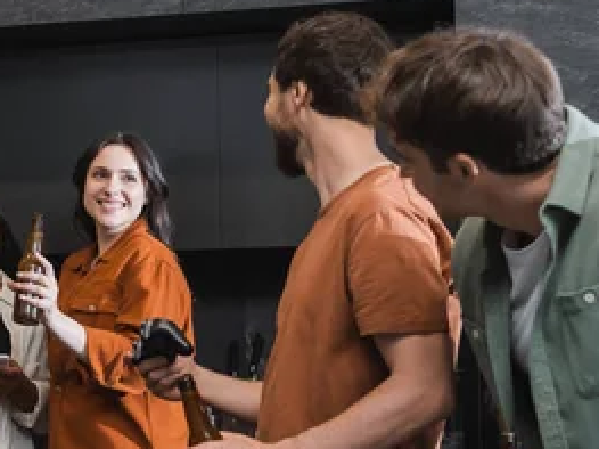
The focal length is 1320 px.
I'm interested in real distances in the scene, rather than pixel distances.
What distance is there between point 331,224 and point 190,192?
5.43ft

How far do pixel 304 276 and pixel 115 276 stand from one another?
0.88m

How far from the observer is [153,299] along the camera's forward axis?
259 cm

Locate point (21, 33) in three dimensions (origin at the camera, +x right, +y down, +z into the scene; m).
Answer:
(-0.73, -0.50, 3.49)

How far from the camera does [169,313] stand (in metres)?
2.62

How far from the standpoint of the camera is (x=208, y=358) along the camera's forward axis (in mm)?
3802

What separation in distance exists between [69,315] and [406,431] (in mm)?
1178

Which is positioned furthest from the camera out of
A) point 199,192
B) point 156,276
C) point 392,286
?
point 199,192

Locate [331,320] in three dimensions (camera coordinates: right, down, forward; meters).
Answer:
(0.04, 0.13, 1.83)

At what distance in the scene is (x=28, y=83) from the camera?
143 inches

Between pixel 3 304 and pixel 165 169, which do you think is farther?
pixel 165 169

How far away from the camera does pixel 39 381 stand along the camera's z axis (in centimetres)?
266

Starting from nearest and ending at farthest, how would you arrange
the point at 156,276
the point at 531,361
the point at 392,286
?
the point at 531,361 < the point at 392,286 < the point at 156,276

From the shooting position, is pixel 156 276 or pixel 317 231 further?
pixel 156 276

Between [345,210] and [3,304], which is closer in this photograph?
[345,210]

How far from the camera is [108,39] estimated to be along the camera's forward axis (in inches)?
141

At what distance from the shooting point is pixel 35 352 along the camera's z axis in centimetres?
269

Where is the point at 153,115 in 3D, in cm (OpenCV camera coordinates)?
(-39, -29, 356)

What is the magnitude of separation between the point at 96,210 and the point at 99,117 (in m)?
0.88

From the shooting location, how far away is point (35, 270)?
2.54m

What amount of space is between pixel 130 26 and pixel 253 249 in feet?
2.27

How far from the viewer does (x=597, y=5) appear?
303 cm

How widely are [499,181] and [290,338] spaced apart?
1.62ft
